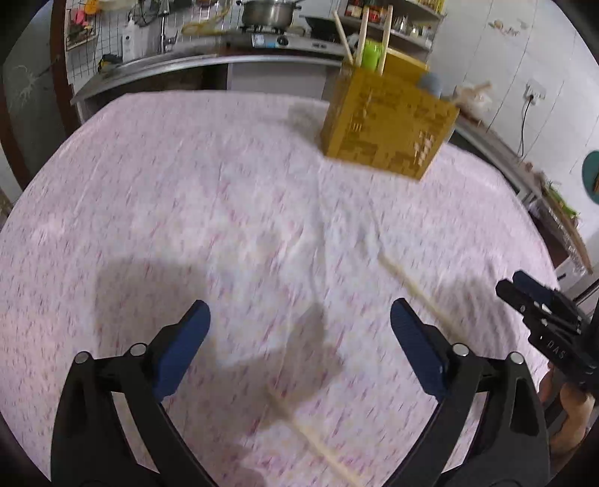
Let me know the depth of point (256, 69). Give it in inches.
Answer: 30.5 in.
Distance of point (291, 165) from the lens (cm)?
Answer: 25.8 cm.
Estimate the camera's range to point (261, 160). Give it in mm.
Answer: 252 mm.
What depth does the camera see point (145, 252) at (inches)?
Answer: 6.3 in.
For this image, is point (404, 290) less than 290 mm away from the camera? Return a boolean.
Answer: True
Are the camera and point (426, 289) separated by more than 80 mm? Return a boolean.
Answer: True
